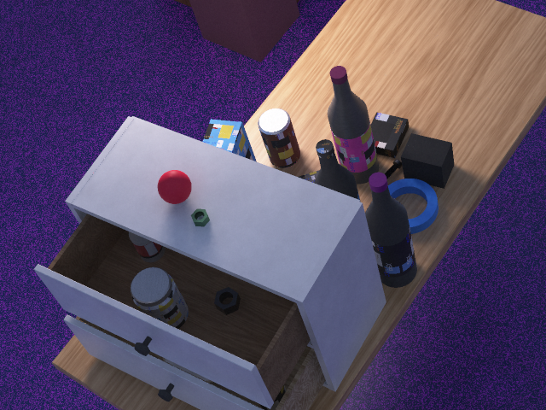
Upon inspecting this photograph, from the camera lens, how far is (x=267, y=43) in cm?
333.3

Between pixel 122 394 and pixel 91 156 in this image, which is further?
pixel 91 156

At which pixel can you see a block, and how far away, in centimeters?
(427, 160), 209.9 centimeters

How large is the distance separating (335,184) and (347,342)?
0.919ft

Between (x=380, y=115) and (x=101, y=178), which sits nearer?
(x=101, y=178)

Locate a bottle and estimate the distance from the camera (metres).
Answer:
(351, 129), 2.044 metres

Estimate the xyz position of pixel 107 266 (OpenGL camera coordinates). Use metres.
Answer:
(-0.301, -0.111, -1.985)

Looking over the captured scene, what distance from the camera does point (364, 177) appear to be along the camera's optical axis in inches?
85.54

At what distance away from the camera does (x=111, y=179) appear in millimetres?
1889

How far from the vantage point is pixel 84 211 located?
1875mm

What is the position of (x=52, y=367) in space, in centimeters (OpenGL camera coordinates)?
(-58.5, -43.1, -289.8)

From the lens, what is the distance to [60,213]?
3179 mm

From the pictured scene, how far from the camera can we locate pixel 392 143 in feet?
7.209

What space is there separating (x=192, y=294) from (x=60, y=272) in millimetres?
230

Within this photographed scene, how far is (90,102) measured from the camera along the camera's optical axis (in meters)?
3.401

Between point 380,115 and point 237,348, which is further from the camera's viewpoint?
point 380,115

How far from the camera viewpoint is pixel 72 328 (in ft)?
6.485

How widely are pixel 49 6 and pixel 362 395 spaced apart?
1.796 metres

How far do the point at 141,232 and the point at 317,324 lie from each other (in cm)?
32.9
